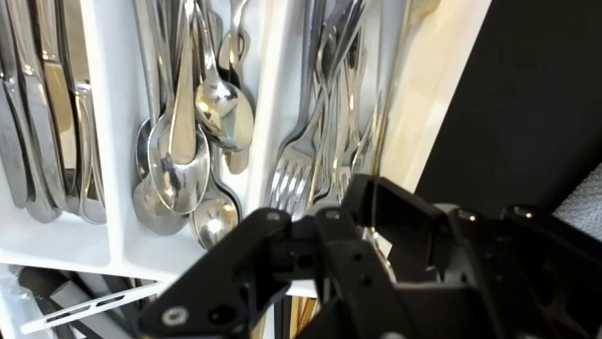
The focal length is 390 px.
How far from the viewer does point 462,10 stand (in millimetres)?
199

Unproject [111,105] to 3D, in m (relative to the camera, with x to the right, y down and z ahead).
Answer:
(-0.110, -0.037, 0.228)

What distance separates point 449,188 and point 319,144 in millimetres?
110

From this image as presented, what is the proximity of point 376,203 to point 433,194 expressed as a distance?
0.168 m

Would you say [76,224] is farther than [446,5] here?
Yes

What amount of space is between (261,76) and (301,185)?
8.7 cm

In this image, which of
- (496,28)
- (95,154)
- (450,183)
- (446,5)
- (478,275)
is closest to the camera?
(478,275)

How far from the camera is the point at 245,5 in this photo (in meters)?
0.223

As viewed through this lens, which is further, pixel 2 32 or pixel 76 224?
pixel 76 224

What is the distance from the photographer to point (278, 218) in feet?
0.401

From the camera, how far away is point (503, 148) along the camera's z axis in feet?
0.923

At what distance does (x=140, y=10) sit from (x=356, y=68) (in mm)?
130

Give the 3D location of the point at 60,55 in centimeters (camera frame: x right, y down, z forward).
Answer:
(-14.4, -6.8, 23.4)

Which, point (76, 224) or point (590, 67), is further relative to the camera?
point (76, 224)

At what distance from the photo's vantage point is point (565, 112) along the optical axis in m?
0.266

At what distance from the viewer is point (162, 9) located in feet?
0.717

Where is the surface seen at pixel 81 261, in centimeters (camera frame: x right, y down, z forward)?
(-16.1, 6.8, 29.0)

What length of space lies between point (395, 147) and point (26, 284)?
0.988 ft

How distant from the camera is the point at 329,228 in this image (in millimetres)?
119

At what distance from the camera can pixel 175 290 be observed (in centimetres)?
9.2

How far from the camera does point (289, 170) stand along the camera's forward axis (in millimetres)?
277

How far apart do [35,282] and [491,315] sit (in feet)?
1.131

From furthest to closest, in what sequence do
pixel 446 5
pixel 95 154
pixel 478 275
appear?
1. pixel 95 154
2. pixel 446 5
3. pixel 478 275
